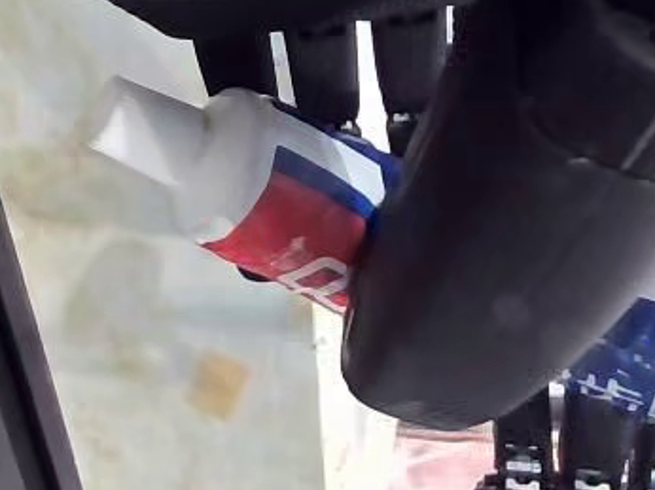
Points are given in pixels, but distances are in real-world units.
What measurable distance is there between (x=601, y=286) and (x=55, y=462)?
13.84 inches

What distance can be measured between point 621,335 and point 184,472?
0.890 feet

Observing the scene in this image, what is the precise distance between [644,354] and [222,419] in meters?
0.233

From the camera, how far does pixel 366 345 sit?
0.249 ft

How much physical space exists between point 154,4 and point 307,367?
21.6 centimetres

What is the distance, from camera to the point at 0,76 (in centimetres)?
24.3

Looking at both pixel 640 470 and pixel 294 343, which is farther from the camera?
pixel 294 343

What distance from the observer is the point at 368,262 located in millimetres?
76

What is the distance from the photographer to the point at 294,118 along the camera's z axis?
9.2 centimetres

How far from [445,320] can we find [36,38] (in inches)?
8.95

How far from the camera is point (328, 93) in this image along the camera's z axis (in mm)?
122

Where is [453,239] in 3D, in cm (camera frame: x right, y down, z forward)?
(1.3, -0.1, 5.9)

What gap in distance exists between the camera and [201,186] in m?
0.087

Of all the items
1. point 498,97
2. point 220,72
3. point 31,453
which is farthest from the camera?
point 31,453

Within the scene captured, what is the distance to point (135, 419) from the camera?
0.306m

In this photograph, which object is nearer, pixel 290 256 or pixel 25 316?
pixel 290 256

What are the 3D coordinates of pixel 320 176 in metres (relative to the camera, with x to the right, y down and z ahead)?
(-0.001, -0.010, 0.088)

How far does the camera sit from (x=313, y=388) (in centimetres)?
27.1

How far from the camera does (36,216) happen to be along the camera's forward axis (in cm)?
26.9

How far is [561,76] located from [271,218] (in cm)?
5.1

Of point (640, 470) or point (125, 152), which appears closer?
point (125, 152)

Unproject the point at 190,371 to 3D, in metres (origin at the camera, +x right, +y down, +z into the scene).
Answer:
(-0.064, 0.060, 0.284)

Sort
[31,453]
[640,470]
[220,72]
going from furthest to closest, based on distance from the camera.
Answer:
[31,453] > [640,470] > [220,72]
